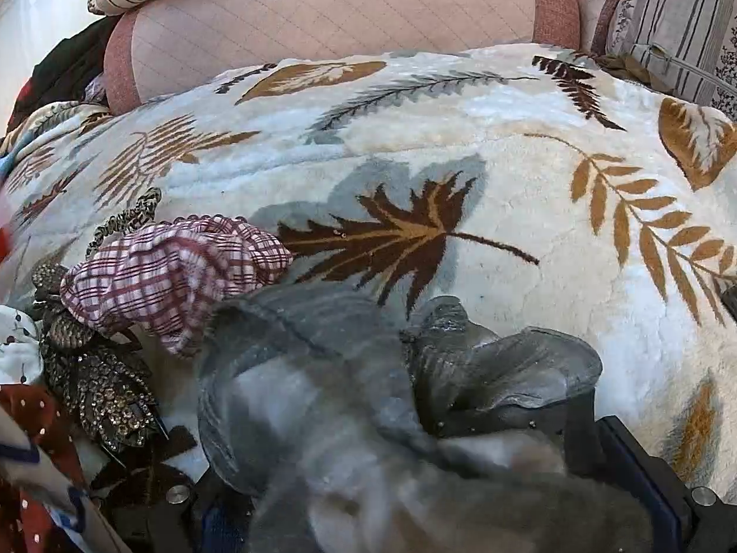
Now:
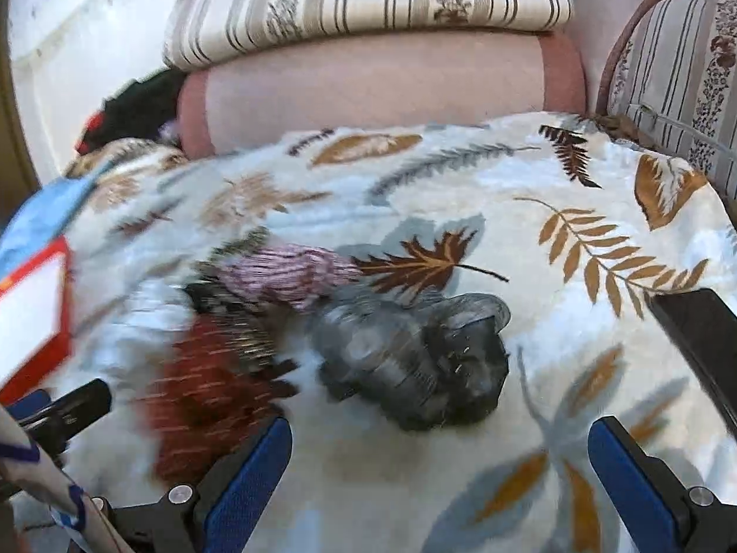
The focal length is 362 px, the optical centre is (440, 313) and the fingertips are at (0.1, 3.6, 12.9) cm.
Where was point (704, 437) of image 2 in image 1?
out of view
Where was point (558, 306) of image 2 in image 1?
[621, 307]
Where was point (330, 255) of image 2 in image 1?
[231, 236]
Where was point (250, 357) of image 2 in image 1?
[123, 428]
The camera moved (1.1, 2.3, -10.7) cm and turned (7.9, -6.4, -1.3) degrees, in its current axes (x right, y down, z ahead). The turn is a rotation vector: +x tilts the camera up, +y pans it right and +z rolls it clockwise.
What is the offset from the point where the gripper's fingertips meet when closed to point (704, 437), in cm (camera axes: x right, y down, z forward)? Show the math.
Match in image 1: out of view, so can't triangulate
Depth: about 15.5 cm
Right of the camera: about 14.9 cm
Down from the camera: about 7.0 cm
Offset = (right, down, depth) - fingertips = (14.9, 7.0, 15.5) - (0.1, 3.6, 12.9) = (14.8, 3.4, 2.6) cm
Would closing now pinch that exact spot? no
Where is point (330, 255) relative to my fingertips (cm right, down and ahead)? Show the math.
Match in image 1: (231, 236)
Lens distortion: too large to triangulate
Depth: about 20.6 cm
Right of the camera: about -6.5 cm
Down from the camera: about -3.4 cm
Offset = (right, down, depth) - fingertips = (-6.5, -3.4, 20.6) - (0.1, 3.6, 12.9) = (-6.6, -7.0, 7.7) cm
Would closing now pinch that exact spot? no
